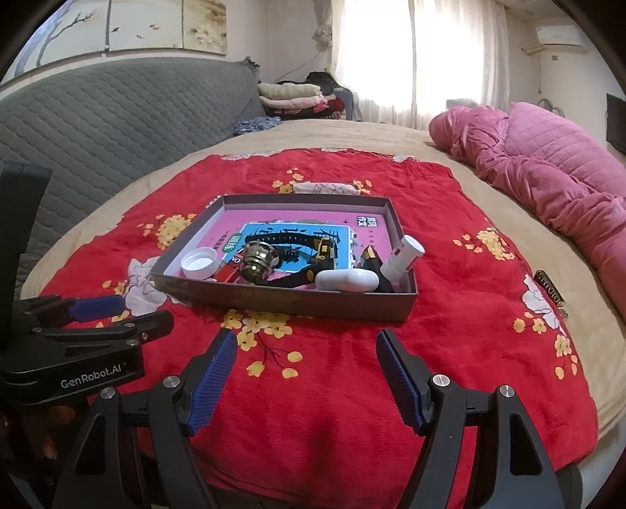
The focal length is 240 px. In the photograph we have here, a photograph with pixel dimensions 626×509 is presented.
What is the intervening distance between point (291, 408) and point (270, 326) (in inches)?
3.67

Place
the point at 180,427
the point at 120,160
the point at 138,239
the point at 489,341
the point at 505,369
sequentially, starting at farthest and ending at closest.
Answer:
the point at 120,160
the point at 138,239
the point at 489,341
the point at 505,369
the point at 180,427

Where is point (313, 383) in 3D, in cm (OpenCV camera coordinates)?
(0.4, 9.5, 18.4)

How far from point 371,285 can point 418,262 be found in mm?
121

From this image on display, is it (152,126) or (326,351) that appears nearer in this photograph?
(326,351)

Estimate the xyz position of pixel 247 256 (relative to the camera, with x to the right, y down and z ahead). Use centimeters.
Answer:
(-6.8, -1.4, 26.0)

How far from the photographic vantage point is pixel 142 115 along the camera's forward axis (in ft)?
2.133

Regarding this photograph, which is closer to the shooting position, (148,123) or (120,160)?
(120,160)

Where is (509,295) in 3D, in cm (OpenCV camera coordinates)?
(27.5, 3.6, 24.5)

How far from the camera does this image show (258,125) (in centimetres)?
135.1

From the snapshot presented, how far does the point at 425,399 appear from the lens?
0.066 metres

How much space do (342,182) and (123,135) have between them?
0.822 m

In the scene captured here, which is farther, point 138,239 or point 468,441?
point 138,239

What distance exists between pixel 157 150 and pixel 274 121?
939 millimetres

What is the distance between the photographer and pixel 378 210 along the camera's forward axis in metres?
0.393

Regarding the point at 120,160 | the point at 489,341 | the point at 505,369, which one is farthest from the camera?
the point at 120,160

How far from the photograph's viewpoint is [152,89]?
0.655 metres

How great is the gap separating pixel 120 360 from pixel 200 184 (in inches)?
22.86

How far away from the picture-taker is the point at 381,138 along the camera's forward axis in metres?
1.029

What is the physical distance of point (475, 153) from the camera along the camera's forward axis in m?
0.657

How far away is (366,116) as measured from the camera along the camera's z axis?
7.817 ft

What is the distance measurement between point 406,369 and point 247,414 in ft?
0.456

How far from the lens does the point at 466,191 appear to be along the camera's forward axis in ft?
1.760
